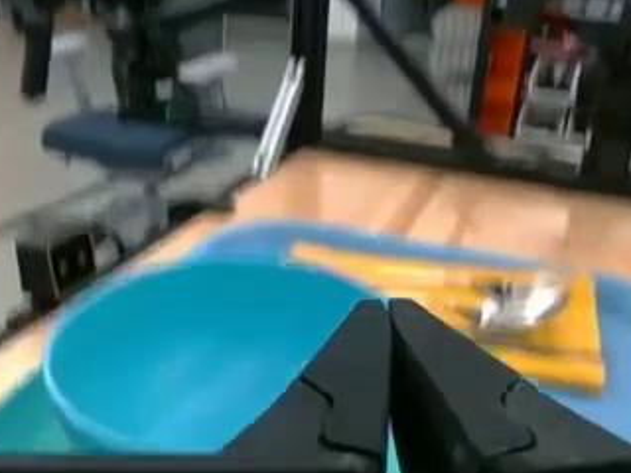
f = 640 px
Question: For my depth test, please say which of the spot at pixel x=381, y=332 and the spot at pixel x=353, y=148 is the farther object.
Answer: That's the spot at pixel x=353, y=148.

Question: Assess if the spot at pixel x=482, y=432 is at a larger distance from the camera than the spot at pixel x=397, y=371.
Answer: No

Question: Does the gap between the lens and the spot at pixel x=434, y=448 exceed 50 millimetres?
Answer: Yes

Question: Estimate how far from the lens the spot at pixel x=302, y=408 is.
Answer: 67 millimetres from the camera.

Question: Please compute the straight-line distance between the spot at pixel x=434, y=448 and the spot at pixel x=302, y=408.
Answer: Somewhere around 19 millimetres.

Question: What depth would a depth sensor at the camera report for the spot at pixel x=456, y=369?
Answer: Around 77 millimetres.

